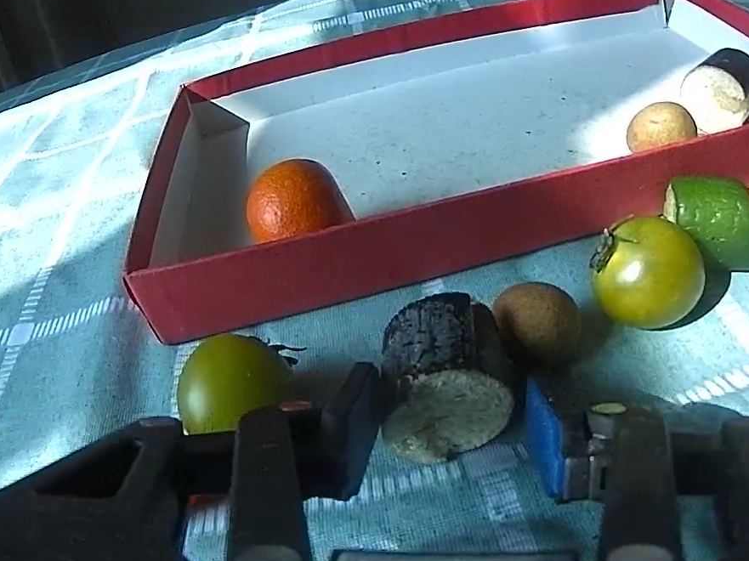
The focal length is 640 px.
Across, is the orange bigger than 6.6 centimeters? Write 1 for yes and 0 for no. -> 0
How far would I have to move to get from the green tomato near <644, 264> to the orange near <295, 195> in a straight line, in centimeters? -> The orange near <295, 195> lies at a distance from the green tomato near <644, 264> of about 11.4 centimeters.
